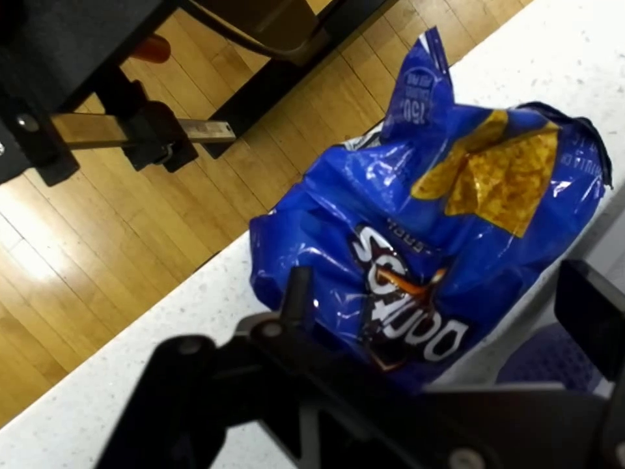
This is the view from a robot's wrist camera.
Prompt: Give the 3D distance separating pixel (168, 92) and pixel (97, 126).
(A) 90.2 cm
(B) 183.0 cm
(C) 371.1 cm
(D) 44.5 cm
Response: (A)

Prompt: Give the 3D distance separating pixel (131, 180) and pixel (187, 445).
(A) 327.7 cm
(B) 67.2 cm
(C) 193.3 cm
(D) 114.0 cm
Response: (D)

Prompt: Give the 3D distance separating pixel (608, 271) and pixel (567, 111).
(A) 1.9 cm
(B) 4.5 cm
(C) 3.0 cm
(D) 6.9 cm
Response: (D)

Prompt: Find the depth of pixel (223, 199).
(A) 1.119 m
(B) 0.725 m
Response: (A)

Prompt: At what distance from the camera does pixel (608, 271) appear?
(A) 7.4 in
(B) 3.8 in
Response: (A)

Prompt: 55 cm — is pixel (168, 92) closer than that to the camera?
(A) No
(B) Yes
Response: (A)

